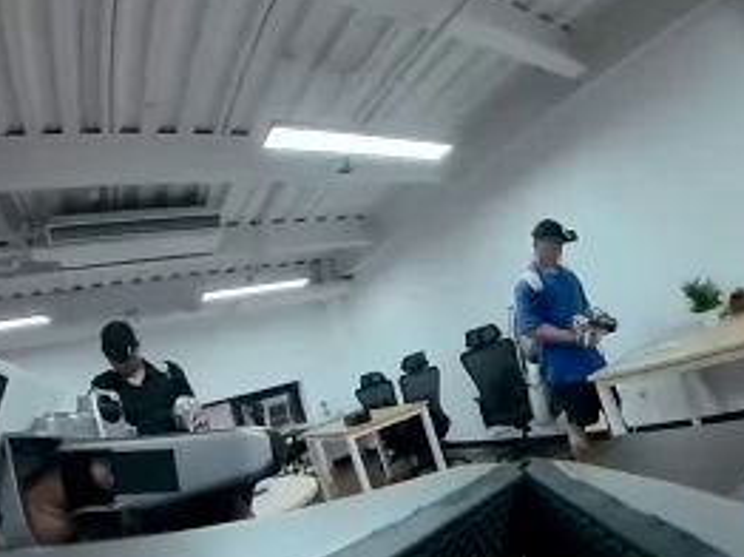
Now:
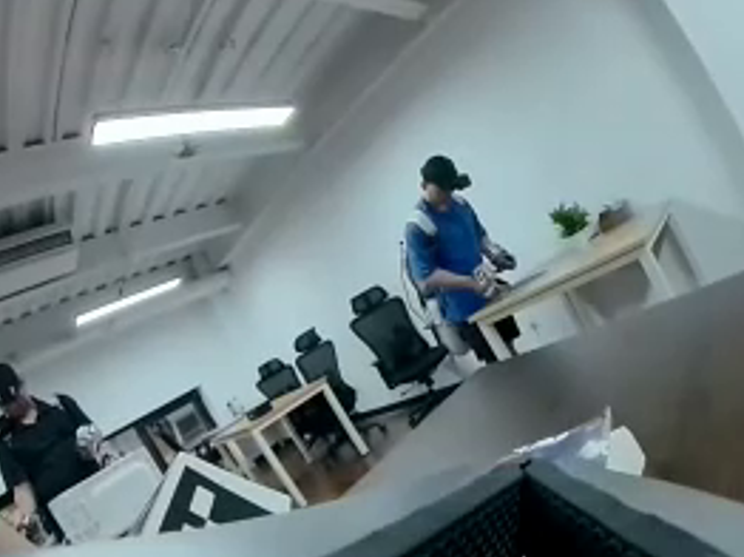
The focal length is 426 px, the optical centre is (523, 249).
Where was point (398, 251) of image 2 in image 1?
[510, 299]
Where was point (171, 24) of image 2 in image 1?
[351, 50]
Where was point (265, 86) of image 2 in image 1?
[424, 121]
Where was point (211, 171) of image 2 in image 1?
[358, 189]
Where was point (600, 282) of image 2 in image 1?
[725, 367]
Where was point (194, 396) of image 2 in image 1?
[292, 388]
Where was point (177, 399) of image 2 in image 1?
[276, 387]
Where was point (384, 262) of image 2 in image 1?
[501, 304]
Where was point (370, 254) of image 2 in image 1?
[490, 292]
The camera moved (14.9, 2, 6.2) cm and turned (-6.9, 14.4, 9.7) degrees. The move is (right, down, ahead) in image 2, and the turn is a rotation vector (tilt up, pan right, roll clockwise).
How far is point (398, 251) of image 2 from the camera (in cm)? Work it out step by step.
Same point in image 1: (510, 299)
Lens distortion: small
Without the rotation = (510, 299) rotated by (6.9, -14.4, -9.7) degrees = (405, 259)
Shift in y = 259 − 251 = 8 px, too small to triangulate
Depth by eye ≈ 359.7 cm
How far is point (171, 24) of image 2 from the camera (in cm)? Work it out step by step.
Same point in image 1: (351, 50)
Lens distortion: too large to triangulate
Depth by eye ≈ 188.1 cm
